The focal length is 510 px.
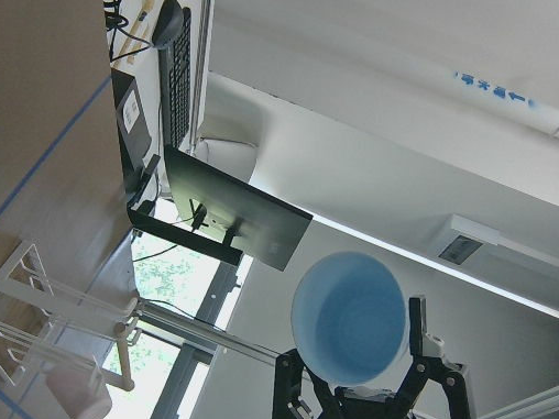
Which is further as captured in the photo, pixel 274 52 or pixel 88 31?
pixel 274 52

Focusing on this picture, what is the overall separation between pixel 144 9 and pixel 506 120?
6.543 feet

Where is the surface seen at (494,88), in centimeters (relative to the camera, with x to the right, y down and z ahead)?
(96.0, -54.0, 236.9)

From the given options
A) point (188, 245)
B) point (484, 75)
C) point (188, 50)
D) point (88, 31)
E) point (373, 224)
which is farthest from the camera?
point (373, 224)

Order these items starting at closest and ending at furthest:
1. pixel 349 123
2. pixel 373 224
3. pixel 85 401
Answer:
1. pixel 85 401
2. pixel 349 123
3. pixel 373 224

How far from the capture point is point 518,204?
93.21 inches

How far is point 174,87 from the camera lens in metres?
1.28

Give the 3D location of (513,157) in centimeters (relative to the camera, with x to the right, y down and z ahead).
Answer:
(105.2, -23.2, 237.9)

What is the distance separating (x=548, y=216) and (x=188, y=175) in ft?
6.33

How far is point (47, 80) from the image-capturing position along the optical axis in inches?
22.24

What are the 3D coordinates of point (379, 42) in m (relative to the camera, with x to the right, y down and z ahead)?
(0.452, -0.762, 2.400)

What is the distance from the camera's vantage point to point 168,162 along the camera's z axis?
3.340 ft

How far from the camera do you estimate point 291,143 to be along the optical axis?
253.3 cm

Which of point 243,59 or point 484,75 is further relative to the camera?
point 484,75

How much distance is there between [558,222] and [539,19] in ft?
3.03

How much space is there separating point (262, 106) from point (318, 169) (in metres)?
0.45

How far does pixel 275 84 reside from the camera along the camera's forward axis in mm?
2365

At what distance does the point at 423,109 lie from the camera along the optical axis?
2.44 metres

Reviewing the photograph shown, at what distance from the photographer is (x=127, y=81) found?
0.89 metres

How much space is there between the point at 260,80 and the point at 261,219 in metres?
1.42

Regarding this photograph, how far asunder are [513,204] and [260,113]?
122.7 centimetres

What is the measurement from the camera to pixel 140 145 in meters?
1.04

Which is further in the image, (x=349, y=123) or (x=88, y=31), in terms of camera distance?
(x=349, y=123)
